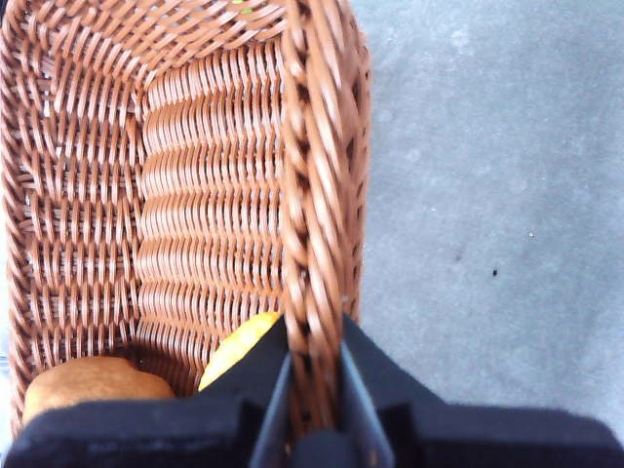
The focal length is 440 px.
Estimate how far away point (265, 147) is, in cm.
19.9
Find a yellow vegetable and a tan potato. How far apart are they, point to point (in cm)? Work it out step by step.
Yellow vegetable: pixel (239, 343), depth ≈ 16.9 cm
Tan potato: pixel (85, 379), depth ≈ 21.3 cm
Difference across the image ≈ 8.7 cm
Depth difference = 21.3 - 16.9 = 4.4 cm
Distance = √(difference across the image² + depth difference²) = √(8.7² + 4.4²) = 9.7 cm
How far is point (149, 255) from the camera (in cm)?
24.5
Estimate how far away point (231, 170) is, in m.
0.210
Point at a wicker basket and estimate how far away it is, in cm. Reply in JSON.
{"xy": [185, 136], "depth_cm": 23.1}
